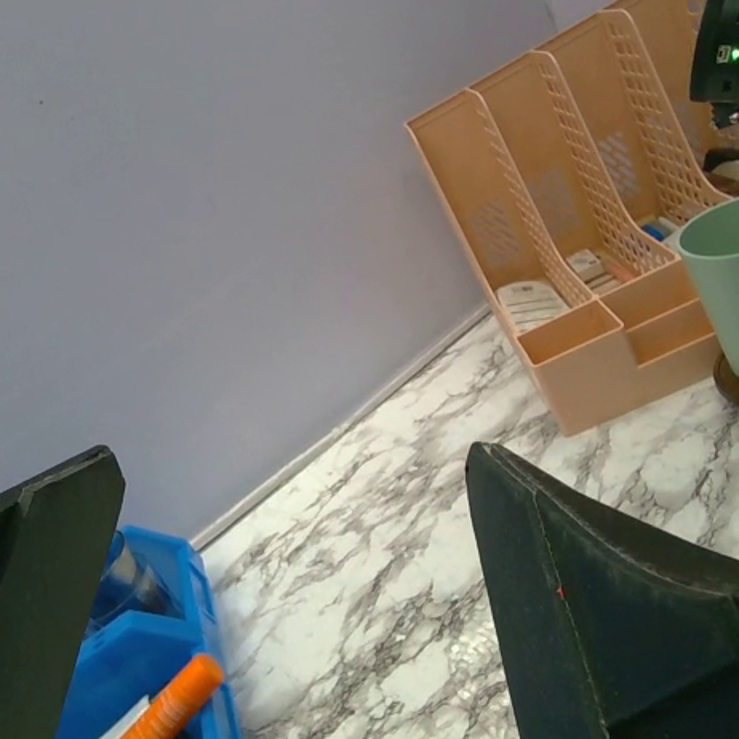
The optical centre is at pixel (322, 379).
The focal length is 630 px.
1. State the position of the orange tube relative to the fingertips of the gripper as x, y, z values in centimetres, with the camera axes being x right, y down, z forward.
-9.7, 22.0, 31.7
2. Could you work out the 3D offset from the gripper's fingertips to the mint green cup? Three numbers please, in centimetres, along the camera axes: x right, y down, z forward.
28.7, -9.3, 27.7
